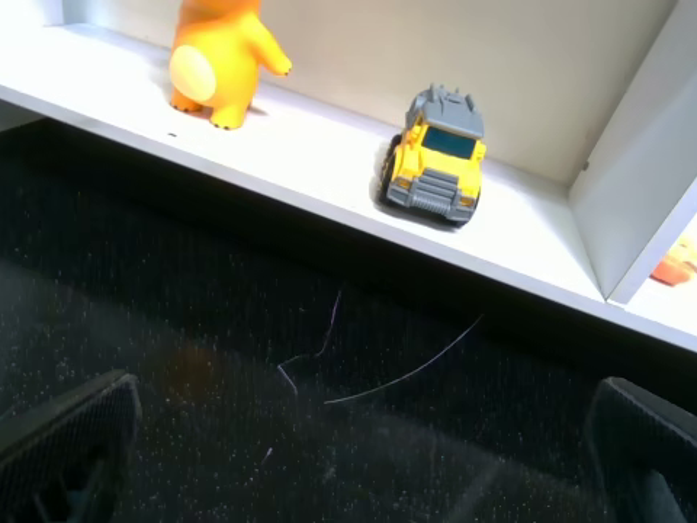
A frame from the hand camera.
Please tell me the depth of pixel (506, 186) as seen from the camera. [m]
Around 0.417 meters.
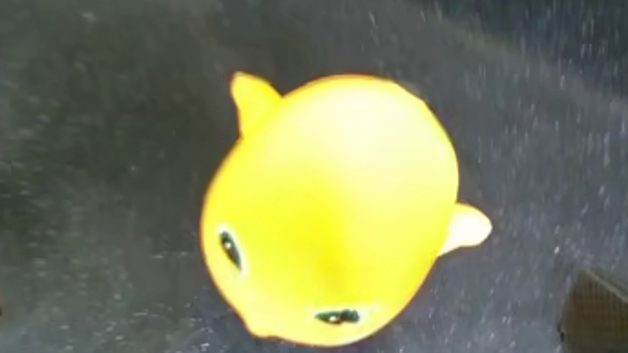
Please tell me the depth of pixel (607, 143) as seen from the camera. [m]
Around 0.281 meters.
